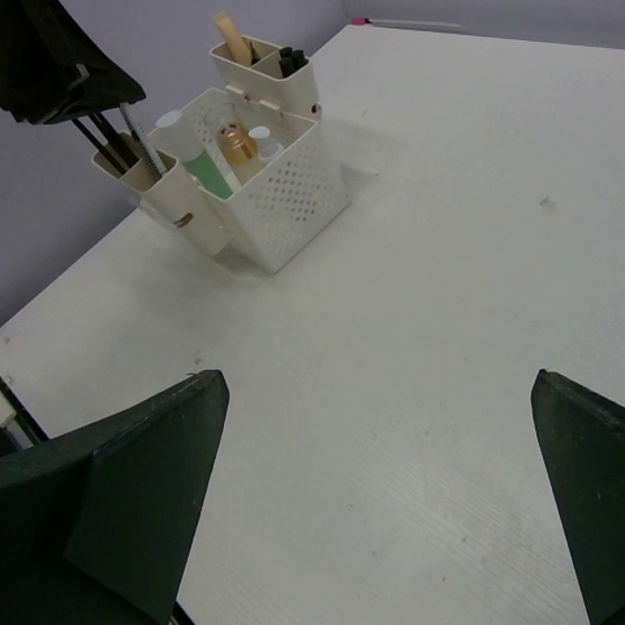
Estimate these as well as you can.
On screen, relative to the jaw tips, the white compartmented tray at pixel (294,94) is higher.
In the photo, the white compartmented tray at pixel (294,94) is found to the left of the gripper.
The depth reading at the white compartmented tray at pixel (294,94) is 48.7 cm.
